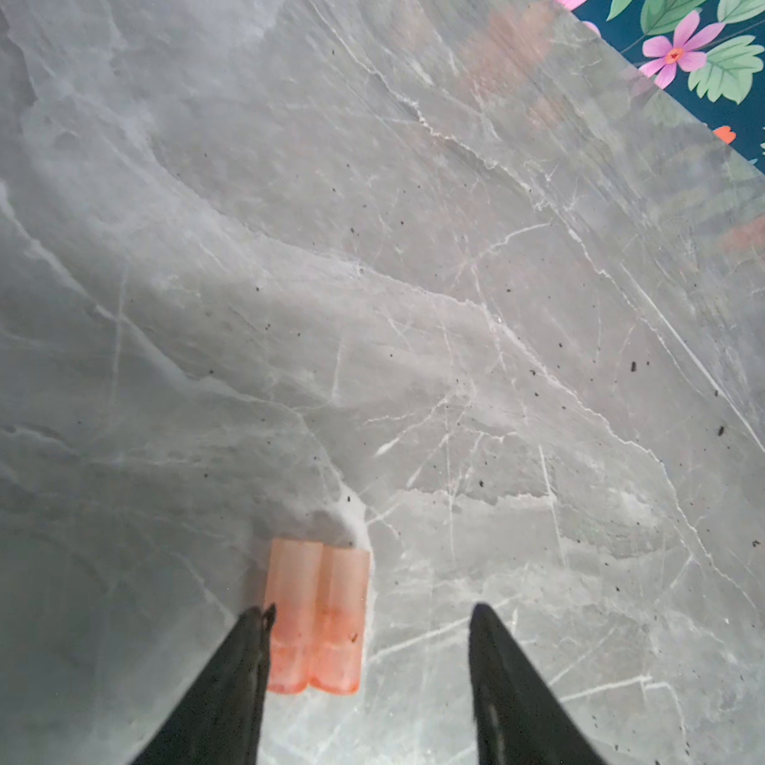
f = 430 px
Please report the left/right offset of the pale pink pen cap at (x=347, y=564) from the gripper. (in m)
-> Left: 0.006 m
Report the distance the pale pink pen cap at (x=347, y=564) lies ahead of the fingertips along the gripper's heading.
(A) 0.061 m
(B) 0.008 m
(C) 0.016 m
(D) 0.032 m
-> (D) 0.032 m
